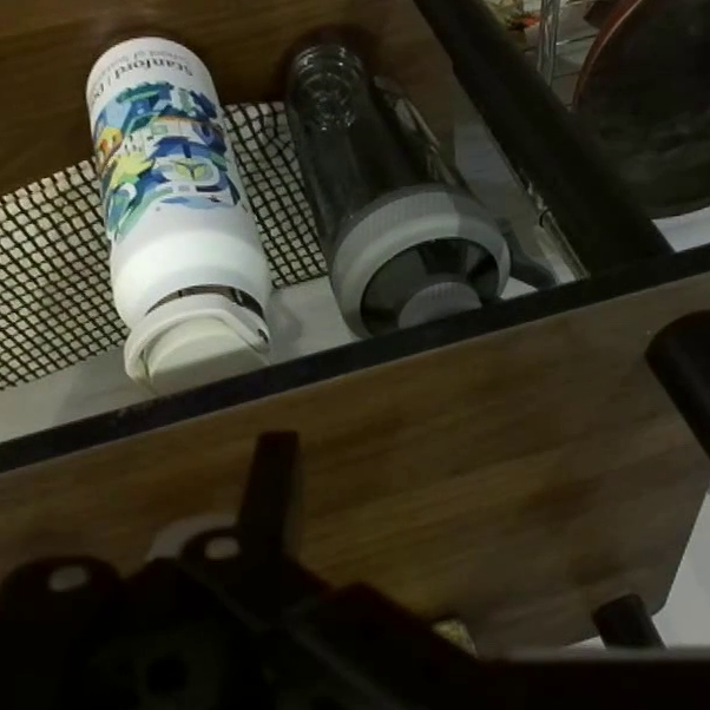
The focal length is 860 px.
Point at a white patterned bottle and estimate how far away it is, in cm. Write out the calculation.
Pixel: (188, 252)
Opposite edges: (105, 224), (243, 199)
Apparent size = √((243 − 105)² + (224 − 199)²) = 140 px
Actual size ≈ 6.9 cm
Distance from the camera = focal length × actual size / apparent size = 860 × 6.9 / 140 = 42.4 cm
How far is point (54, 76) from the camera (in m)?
0.529
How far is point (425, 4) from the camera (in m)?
0.470
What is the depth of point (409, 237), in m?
0.412
